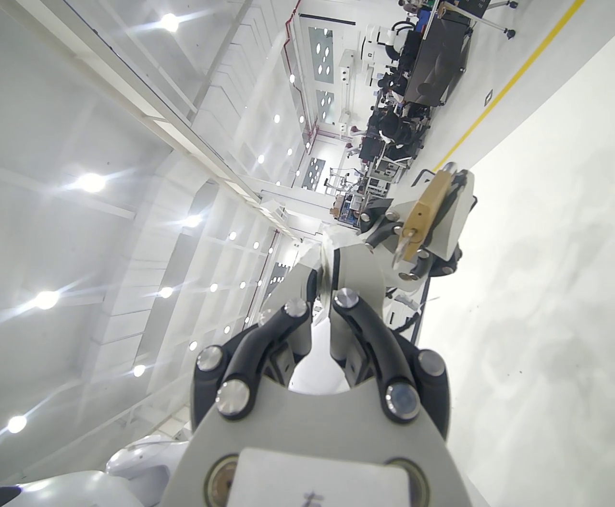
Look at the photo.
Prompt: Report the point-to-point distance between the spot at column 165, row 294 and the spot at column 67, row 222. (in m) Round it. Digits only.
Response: 2.3

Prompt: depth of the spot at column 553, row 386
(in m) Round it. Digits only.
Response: 0.2

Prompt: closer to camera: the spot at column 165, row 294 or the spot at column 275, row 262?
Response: spot at column 165, row 294

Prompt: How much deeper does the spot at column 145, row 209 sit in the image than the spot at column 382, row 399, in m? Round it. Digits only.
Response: 3.7

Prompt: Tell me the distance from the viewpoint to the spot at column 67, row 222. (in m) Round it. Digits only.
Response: 2.8

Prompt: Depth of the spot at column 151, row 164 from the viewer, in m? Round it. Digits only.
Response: 3.8

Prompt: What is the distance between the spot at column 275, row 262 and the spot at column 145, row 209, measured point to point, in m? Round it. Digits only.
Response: 4.4

